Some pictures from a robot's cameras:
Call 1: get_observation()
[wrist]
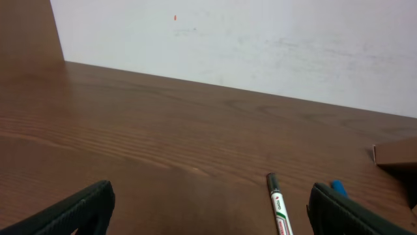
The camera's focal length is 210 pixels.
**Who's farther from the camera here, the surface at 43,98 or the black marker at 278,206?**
the surface at 43,98

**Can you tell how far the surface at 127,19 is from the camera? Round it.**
60 cm

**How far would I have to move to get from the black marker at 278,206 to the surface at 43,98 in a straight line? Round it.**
54 cm

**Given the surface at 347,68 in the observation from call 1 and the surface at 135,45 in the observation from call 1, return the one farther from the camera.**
the surface at 135,45 in the observation from call 1

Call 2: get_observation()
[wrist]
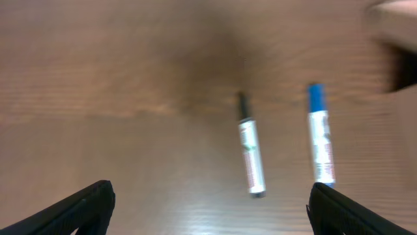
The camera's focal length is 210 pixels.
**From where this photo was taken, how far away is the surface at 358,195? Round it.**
28 cm

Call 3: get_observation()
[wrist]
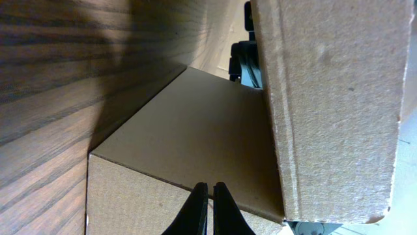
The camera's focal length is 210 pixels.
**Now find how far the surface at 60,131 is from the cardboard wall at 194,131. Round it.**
8 cm

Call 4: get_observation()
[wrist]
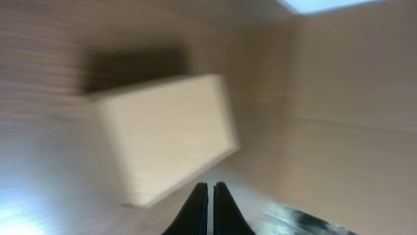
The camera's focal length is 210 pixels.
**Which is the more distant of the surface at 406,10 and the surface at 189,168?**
the surface at 406,10

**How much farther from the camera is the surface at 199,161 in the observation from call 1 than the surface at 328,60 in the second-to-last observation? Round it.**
28 cm

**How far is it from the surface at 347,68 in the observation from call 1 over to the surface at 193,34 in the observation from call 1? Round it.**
42 cm

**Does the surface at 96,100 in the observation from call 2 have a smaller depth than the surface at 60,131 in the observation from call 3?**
no

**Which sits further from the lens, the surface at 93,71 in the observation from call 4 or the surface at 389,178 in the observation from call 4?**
the surface at 389,178 in the observation from call 4

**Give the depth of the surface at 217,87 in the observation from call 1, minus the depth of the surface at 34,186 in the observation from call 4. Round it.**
35 cm

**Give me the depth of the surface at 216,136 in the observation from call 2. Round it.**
30 cm

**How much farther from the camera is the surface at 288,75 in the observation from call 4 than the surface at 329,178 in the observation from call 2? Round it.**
56 cm

